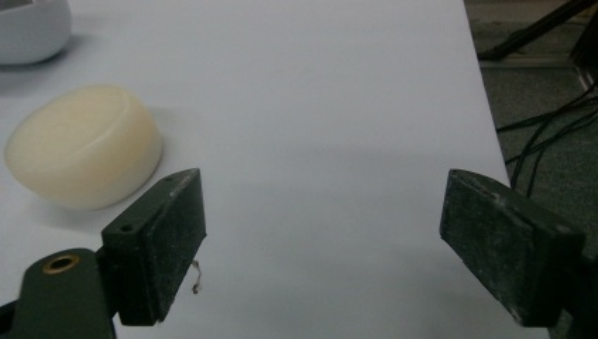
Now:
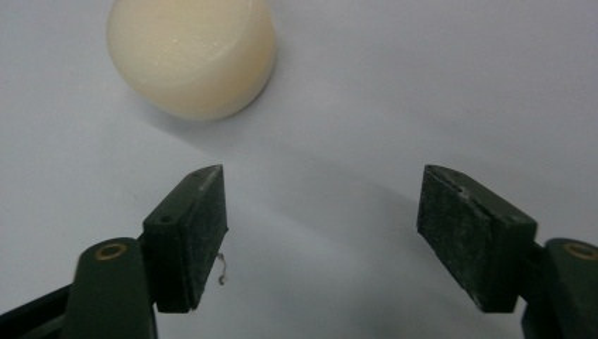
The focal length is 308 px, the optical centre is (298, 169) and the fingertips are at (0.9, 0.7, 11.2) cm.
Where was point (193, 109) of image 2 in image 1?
[80, 191]
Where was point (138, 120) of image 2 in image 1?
[35, 225]
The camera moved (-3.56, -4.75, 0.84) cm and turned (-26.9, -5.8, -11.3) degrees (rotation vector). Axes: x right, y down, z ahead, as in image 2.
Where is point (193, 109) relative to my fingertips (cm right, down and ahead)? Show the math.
In image 1: (80, 191)
Lens distortion: small
With the camera's turn undone = (80, 191) rotated by (26.9, 5.8, 11.3) degrees = (117, -1)
Disparity in y = -1 - 109 = -110 px
Pixels from centre = -1 - 169 = -170 px
Depth = (focal length * move down - pixels from centre * move ahead) / disparity = (308 * (-4.75) - (-170) * 0.84) / (-110) = (-1463 - (-142.8)) / (-110) = -1320.2 / (-110) = 12.0 cm
Right of the camera = (x - centre x) * depth / focal length = (193 - 298) * 12.0 / 308 = -4.1 cm
Down from the camera = (y - centre y) * depth / focal length = (109 - 169) * 12.0 / 308 = -2.3 cm
Offset = (right, down, depth) - fingertips = (-4.1, -2.3, 12.0) - (0.9, 0.7, 11.2) = (-5.0, -3.0, 0.8) cm
Between the fingers? no
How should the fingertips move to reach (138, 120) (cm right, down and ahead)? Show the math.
In image 1: (35, 225)
Lens distortion: small
With the camera's turn undone = (35, 225) rotated by (26.9, 5.8, 11.3) degrees = (79, 29)
Disparity in y = 29 - 120 = -91 px
Pixels from centre = 29 - 169 = -140 px
Depth = (focal length * move down - pixels from centre * move ahead) / disparity = (308 * (-4.75) - (-140) * 0.84) / (-91) = (-1463 - (-117.6)) / (-91) = -1345.4 / (-91) = 14.8 cm
Right of the camera = (x - centre x) * depth / focal length = (138 - 298) * 14.8 / 308 = -7.7 cm
Down from the camera = (y - centre y) * depth / focal length = (120 - 169) * 14.8 / 308 = -2.4 cm
Offset = (right, down, depth) - fingertips = (-7.7, -2.4, 14.8) - (0.9, 0.7, 11.2) = (-8.6, -3.1, 3.6) cm
Between the fingers? no
